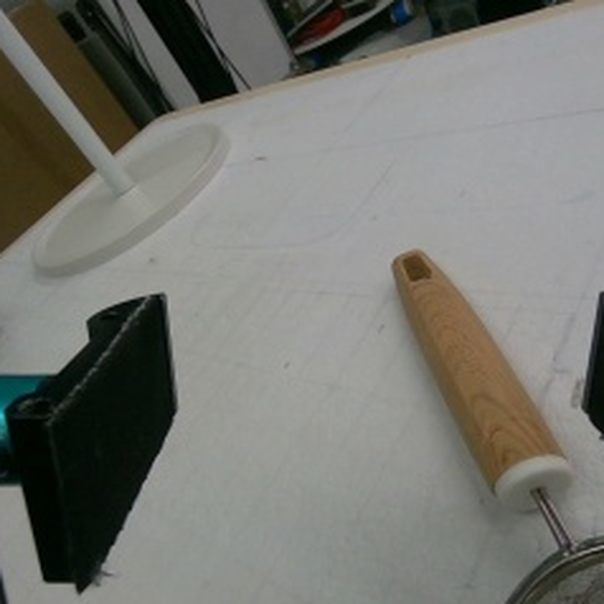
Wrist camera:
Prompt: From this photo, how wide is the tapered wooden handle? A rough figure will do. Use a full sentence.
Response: For the tapered wooden handle, the width is 0.02m.

